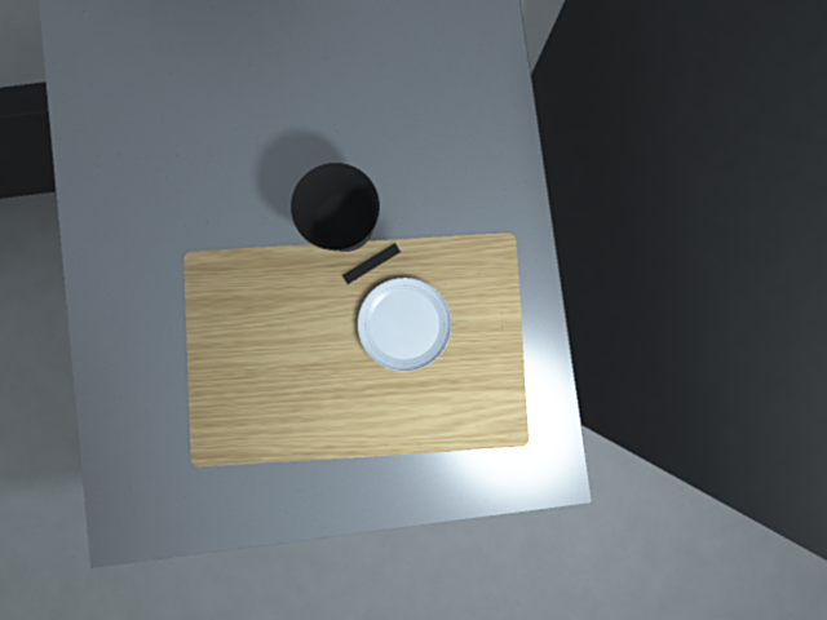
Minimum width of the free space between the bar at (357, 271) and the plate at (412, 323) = 3.7 centimeters
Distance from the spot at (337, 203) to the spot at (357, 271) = 13.3 centimeters
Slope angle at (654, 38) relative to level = 90°
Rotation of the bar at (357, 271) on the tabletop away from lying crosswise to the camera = 32°
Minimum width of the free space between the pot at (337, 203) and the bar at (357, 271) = 2.5 centimeters
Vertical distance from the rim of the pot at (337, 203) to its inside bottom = 10.9 centimeters
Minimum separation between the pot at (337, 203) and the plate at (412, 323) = 7.7 centimeters
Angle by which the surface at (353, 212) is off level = 0°
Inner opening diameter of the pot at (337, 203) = 14.4 centimeters
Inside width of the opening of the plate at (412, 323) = 16.8 centimeters
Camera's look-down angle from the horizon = 87°
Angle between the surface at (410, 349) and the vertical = 90°
